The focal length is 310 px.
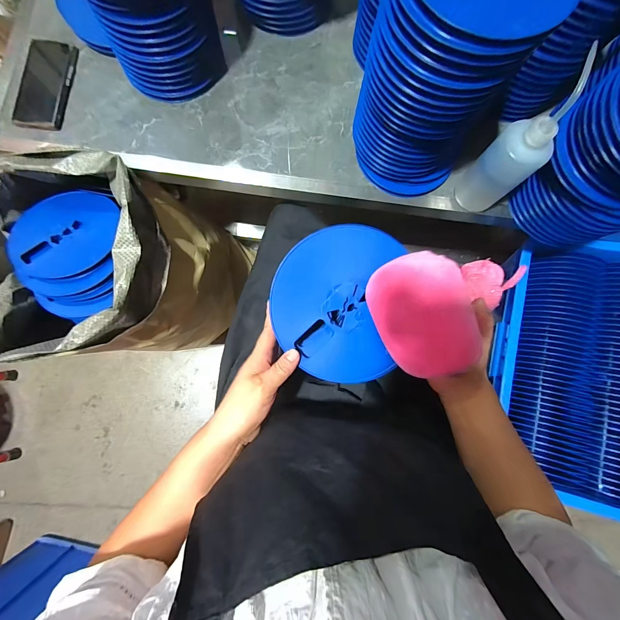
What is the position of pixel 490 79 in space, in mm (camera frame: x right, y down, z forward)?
(200, -255, 337)

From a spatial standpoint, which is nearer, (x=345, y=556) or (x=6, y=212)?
(x=345, y=556)

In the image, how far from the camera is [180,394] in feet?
2.891

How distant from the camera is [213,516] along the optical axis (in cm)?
24.4

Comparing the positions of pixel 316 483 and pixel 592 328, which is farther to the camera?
pixel 592 328

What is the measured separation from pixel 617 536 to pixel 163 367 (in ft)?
4.529

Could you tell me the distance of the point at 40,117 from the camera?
1.665 feet

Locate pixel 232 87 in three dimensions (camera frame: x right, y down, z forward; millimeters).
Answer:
(-137, -396, 543)

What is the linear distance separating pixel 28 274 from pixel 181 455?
16.18 inches

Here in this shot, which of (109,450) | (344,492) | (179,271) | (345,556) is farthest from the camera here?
(109,450)

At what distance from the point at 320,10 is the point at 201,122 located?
302 millimetres

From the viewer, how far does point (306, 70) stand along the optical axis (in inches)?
22.04

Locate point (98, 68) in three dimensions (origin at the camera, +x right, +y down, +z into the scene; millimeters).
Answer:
(-371, -423, 535)

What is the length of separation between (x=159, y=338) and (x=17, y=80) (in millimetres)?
491

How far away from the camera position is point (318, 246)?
13.19 inches

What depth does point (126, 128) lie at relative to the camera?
20.77 inches

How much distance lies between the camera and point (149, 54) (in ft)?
1.553

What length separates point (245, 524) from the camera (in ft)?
0.723

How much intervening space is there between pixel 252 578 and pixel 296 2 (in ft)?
2.564

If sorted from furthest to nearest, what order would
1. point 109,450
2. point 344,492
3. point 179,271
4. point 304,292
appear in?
point 109,450
point 179,271
point 304,292
point 344,492

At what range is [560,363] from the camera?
60.1 centimetres

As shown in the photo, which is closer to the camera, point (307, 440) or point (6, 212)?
point (307, 440)

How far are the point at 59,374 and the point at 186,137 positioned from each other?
0.766 meters
